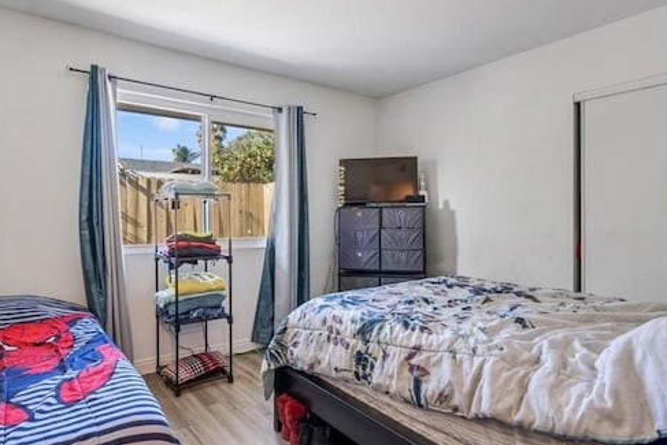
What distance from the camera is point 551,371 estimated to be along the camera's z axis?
4.04 ft

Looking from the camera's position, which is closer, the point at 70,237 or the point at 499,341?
the point at 499,341

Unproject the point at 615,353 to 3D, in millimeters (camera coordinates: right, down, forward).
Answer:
(824, 386, 1183)

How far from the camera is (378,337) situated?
67.0 inches

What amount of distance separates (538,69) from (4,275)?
161 inches

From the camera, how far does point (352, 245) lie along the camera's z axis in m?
3.68

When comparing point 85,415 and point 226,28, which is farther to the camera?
point 226,28

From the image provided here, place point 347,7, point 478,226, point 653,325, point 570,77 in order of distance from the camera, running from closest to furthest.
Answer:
point 653,325
point 347,7
point 570,77
point 478,226

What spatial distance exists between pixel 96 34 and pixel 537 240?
3.67 meters

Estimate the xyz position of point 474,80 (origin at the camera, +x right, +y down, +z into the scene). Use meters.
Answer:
(1.26, -1.29, 3.53)

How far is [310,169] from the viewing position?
3.89 metres

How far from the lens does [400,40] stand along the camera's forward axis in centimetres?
293

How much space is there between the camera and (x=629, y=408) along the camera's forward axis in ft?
3.35

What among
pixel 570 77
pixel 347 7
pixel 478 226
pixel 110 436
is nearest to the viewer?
pixel 110 436

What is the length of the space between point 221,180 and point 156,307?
48.1 inches

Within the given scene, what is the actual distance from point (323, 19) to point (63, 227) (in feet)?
7.46

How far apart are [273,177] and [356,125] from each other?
123 cm

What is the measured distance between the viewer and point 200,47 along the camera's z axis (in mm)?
2940

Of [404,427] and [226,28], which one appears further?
[226,28]

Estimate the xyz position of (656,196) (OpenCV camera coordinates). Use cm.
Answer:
(206, -17, 259)

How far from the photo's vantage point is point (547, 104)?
121 inches

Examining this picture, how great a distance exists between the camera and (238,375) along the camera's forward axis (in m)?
2.91

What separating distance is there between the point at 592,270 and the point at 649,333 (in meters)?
1.91
